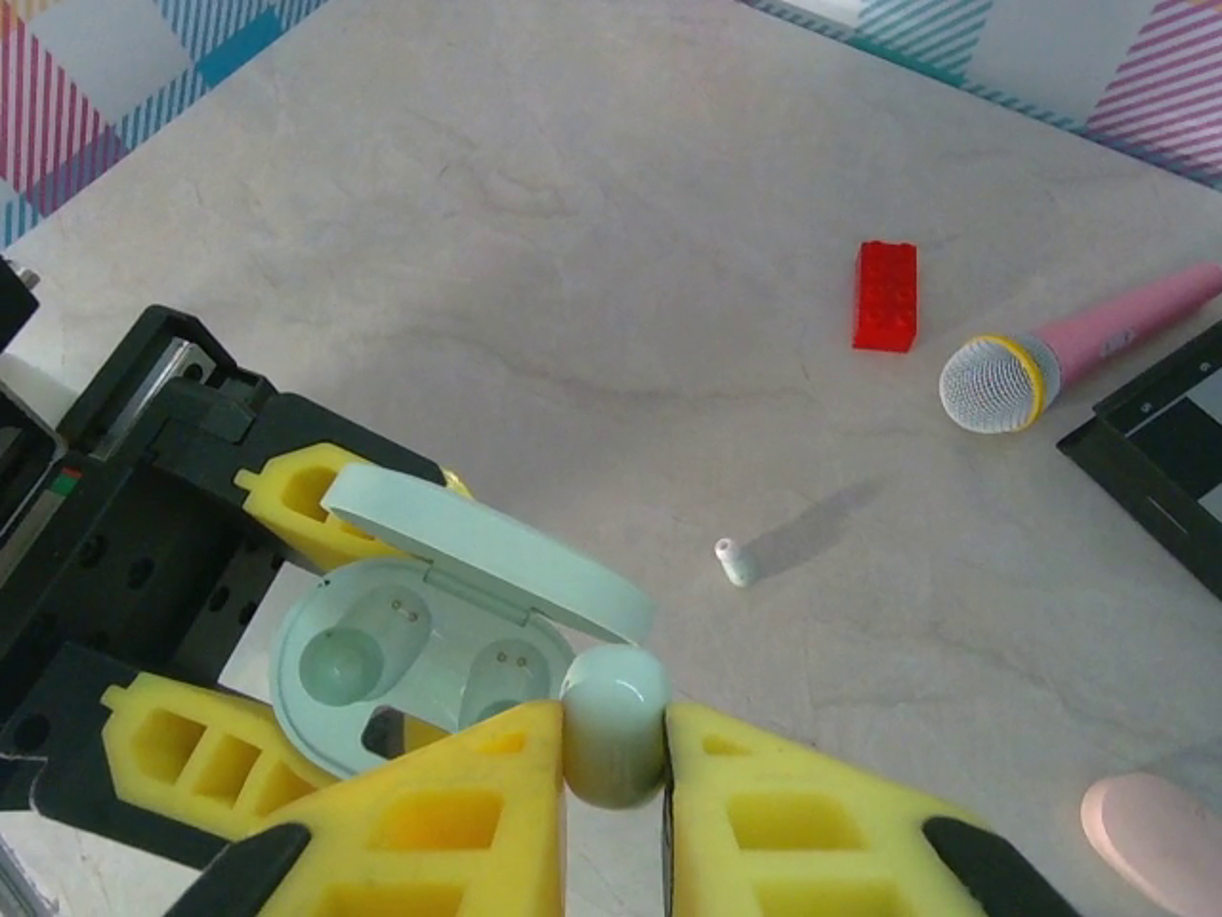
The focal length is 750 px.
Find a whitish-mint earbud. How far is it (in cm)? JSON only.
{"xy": [615, 717], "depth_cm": 8.6}
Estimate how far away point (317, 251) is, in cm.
50.7
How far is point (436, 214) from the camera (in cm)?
51.0
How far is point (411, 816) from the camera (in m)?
0.071
